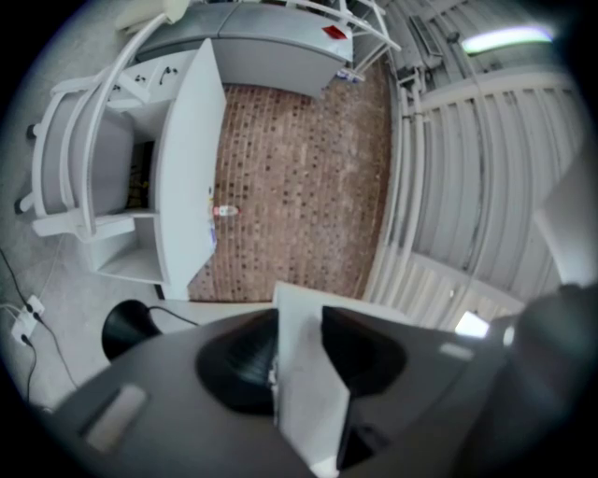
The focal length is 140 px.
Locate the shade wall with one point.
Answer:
(304, 374)

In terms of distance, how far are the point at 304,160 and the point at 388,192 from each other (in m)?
1.119

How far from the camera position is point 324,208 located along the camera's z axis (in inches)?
53.60

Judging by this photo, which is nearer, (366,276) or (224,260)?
(224,260)

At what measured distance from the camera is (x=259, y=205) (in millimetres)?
1194

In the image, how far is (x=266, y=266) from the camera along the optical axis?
135.5 centimetres

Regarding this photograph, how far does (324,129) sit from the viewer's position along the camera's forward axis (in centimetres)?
115.0

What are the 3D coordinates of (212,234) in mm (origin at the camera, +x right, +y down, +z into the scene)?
(-641, -29, 934)

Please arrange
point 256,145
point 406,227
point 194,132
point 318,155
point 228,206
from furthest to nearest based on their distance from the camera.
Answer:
point 406,227, point 318,155, point 256,145, point 228,206, point 194,132

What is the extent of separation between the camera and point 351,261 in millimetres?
1632

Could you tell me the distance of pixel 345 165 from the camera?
130.1 cm

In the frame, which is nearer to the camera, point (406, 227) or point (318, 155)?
point (318, 155)

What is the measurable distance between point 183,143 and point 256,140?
0.760 m

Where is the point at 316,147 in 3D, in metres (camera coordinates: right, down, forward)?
(0.152, -0.865, 1.181)

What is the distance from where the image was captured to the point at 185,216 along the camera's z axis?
556mm

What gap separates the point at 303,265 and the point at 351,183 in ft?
3.308

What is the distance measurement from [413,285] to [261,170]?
2.166 metres

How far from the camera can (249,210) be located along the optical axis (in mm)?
1182
